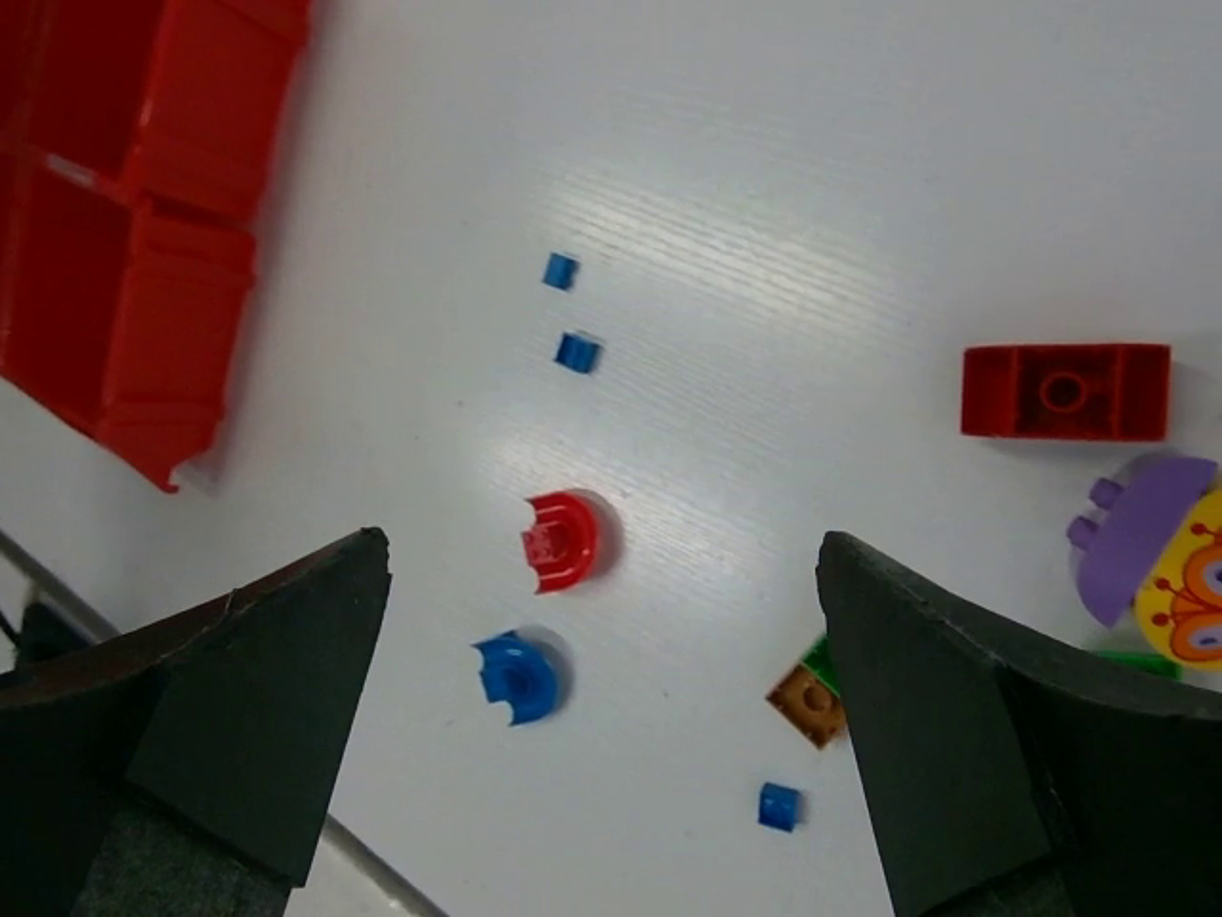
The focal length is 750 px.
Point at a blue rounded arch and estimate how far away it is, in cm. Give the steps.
Pixel: (516, 677)
Edge pixels: (501, 635), (535, 718)
Span in the image = √((535 - 501)² + (718 - 635)²) = 90 px
Actual span ≈ 4.6 cm
Distance = focal length × actual span / span in the image = 750 × 4.6 / 90 = 38.3 cm
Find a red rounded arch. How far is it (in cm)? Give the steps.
Pixel: (566, 539)
Edge pixels: (550, 493), (574, 586)
Span in the image = √((574 - 550)² + (586 - 493)²) = 96 px
Actual span ≈ 4.7 cm
Distance = focal length × actual span / span in the image = 750 × 4.7 / 96 = 36.7 cm
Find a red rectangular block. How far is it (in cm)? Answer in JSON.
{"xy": [1062, 390], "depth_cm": 24.8}
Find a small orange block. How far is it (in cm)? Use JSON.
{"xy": [808, 700], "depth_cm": 32.4}
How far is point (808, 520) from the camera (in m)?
0.326
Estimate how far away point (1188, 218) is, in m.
0.260
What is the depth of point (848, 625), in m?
0.129
